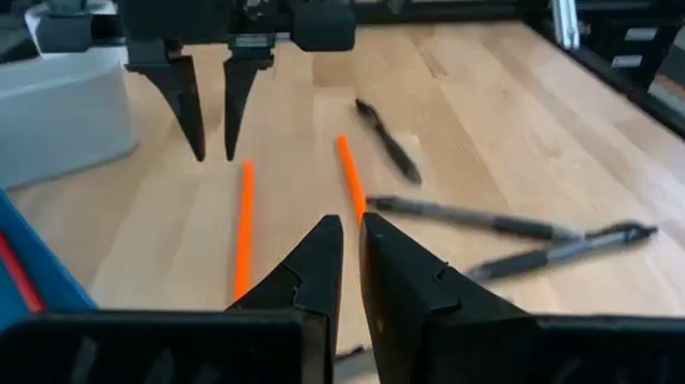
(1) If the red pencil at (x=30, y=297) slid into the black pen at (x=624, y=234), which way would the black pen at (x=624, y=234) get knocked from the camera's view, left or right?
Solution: Right
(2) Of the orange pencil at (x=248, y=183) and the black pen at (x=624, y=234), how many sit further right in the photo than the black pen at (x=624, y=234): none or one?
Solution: None
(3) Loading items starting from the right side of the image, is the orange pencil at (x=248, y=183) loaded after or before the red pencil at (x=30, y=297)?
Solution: Before
